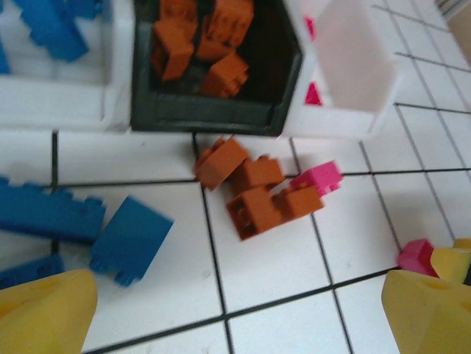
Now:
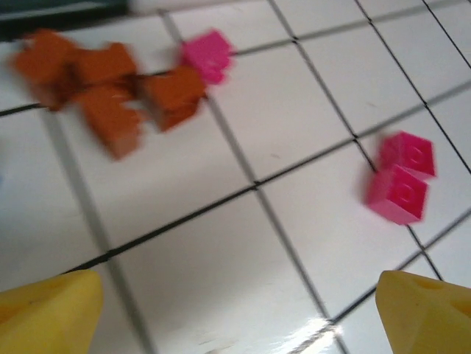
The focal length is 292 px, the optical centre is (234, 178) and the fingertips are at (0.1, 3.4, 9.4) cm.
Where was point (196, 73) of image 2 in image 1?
[318, 193]
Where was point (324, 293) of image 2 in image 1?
out of view
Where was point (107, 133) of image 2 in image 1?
[258, 224]
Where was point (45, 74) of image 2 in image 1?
[226, 171]
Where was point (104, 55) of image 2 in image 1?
[263, 166]
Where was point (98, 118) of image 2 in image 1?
[252, 211]
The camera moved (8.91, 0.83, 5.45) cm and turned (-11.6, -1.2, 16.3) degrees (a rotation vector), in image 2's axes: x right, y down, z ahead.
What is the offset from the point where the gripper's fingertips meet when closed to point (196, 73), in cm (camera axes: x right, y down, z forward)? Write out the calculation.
Same point in image 1: (318, 193)
Lens distortion: small
With the camera's turn undone = (318, 193) rotated by (11.6, 1.2, -16.3) degrees = (319, 108)
Disparity in x = 319 - 196 = 123 px
Pixels from centre = 319 - 234 = 85 px
Depth = (focal length · move right - pixels from centre · move ahead) / disparity = (292 · 8.91 - 85 · 5.45) / 123 = (2601.72 - 463.25) / 123 = 2138.47 / 123 = 17.4 cm
Right of the camera = (x - centre x) · depth / focal length = (196 - 234) · 17.4 / 292 = -2.3 cm
Down from the camera = (y - centre y) · depth / focal length = (73 - 178) · 17.4 / 292 = -6.3 cm
Offset = (right, down, depth) - fingertips = (-2.3, -6.3, 17.4) - (0.1, 3.4, 9.4) = (-2.4, -9.7, 8.0) cm
Between the fingers? no
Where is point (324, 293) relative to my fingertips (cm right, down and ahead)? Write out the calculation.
Same point in image 1: out of view, so can't triangulate
Depth ≈ 18.8 cm
Right of the camera = (x - centre x) · depth / focal length = (324 - 234) · 18.8 / 292 = 5.8 cm
Down from the camera = (y - centre y) · depth / focal length = (293 - 178) · 18.8 / 292 = 7.4 cm
Offset = (right, down, depth) - fingertips = (5.8, 7.4, 18.8) - (0.1, 3.4, 9.4) = (5.7, 4.0, 9.4) cm
Between the fingers? no
